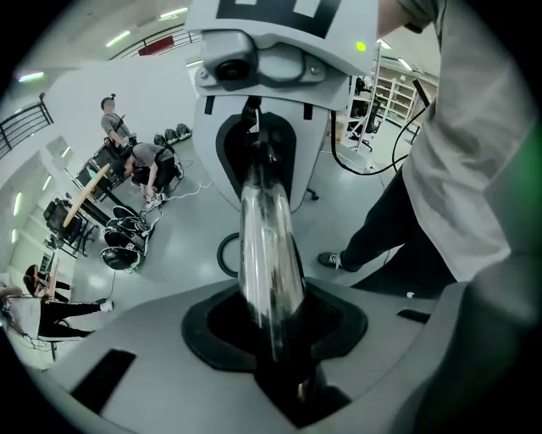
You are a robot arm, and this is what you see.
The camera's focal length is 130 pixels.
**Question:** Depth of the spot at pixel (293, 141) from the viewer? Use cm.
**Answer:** It's 9.2 centimeters away.

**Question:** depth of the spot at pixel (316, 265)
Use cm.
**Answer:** It's 84.1 centimeters away.

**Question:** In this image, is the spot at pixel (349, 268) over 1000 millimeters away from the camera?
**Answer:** no

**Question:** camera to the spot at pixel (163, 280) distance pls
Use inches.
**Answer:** It's 32.9 inches away.

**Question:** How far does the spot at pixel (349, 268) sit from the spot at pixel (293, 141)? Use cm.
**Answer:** The distance is about 94.1 centimeters.

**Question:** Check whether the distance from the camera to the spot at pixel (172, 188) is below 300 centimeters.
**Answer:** yes

